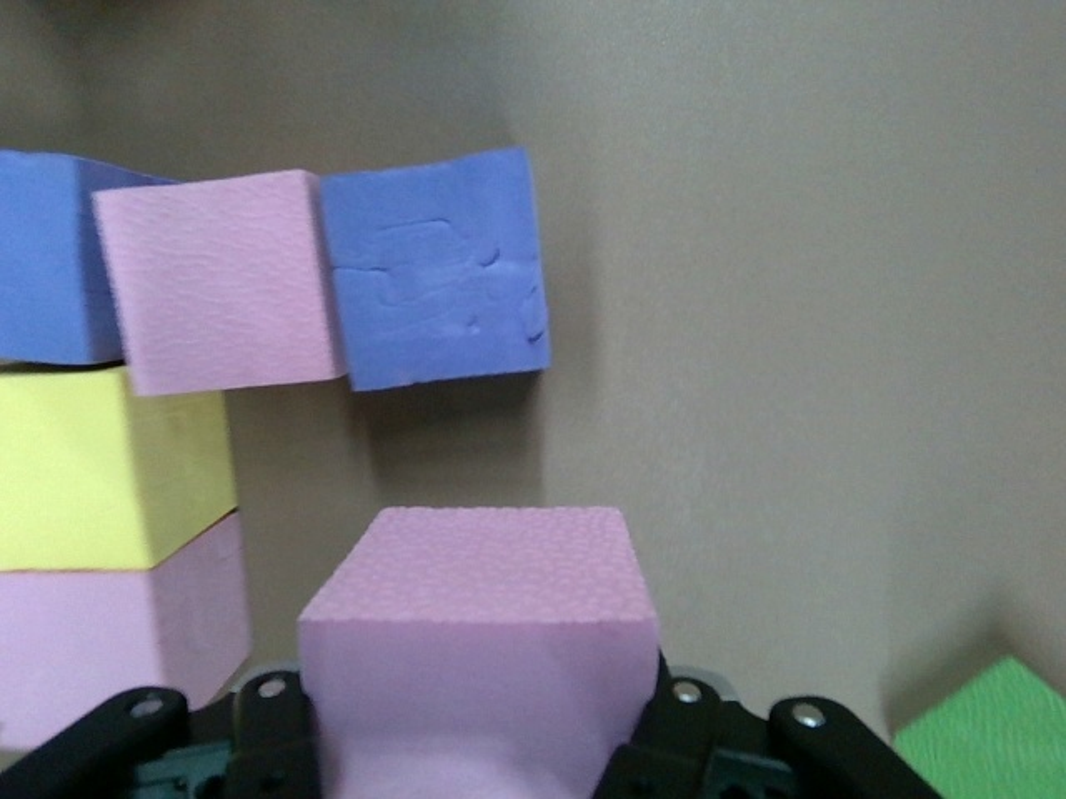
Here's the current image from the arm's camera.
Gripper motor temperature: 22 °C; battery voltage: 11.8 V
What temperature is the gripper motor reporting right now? The gripper motor is reporting 22 °C.
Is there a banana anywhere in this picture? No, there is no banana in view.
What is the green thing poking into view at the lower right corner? A green block
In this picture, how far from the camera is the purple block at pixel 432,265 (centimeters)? 18.3 centimetres.
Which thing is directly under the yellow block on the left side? A pinkish-purple block
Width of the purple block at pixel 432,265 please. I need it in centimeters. 6.0 centimetres.
